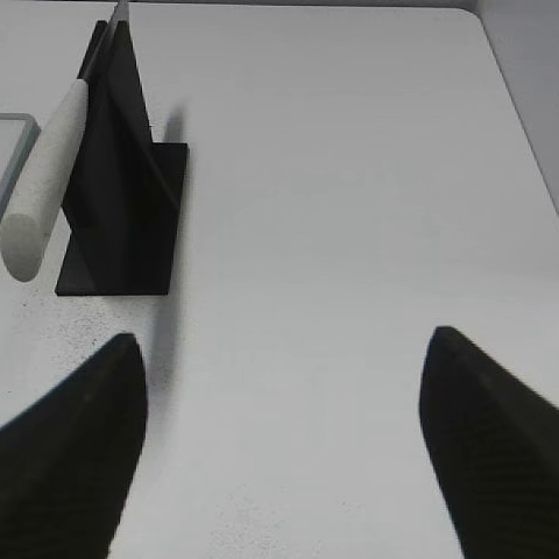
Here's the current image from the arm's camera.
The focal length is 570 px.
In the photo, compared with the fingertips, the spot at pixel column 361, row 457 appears lower.
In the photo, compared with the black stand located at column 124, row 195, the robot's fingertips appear lower.
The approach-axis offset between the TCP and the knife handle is 155 millimeters.
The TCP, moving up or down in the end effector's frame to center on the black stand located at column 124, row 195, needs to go 50 millimeters down.
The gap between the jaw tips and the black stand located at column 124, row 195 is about 304 millimeters.
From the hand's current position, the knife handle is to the left.
